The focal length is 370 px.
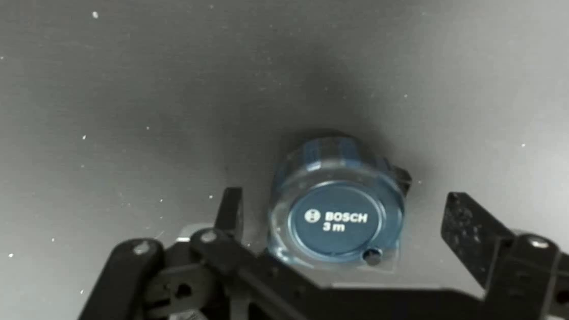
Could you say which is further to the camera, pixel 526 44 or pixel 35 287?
pixel 35 287

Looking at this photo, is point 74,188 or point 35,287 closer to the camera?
point 74,188

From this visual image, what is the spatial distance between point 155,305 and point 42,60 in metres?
0.14

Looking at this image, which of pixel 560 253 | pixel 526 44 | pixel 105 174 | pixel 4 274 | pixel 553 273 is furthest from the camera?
pixel 4 274

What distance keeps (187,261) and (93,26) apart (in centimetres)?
12.9

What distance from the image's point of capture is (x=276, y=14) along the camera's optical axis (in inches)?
6.72

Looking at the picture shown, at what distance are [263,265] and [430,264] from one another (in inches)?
6.38

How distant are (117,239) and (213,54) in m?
0.13

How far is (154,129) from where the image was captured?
19.5 centimetres

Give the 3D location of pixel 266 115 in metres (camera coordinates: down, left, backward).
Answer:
(-0.023, 0.009, -0.190)

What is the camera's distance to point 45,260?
22.8 centimetres

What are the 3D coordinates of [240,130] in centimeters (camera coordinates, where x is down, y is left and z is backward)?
(-1.5, 2.3, -19.3)

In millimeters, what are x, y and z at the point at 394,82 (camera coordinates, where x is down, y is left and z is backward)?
(-37, -52, -181)

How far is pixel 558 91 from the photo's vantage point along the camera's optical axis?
0.591ft

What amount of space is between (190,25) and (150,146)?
0.219ft

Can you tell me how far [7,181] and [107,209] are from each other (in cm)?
5.7

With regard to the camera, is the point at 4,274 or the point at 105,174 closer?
the point at 105,174

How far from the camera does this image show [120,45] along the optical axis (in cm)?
17.8

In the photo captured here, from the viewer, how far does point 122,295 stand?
0.286ft

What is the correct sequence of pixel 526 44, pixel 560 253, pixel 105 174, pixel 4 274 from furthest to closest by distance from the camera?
pixel 4 274
pixel 105 174
pixel 526 44
pixel 560 253

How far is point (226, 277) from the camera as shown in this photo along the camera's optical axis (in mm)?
95

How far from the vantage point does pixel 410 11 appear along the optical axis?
169 millimetres

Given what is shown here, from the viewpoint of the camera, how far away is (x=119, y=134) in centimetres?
19.6
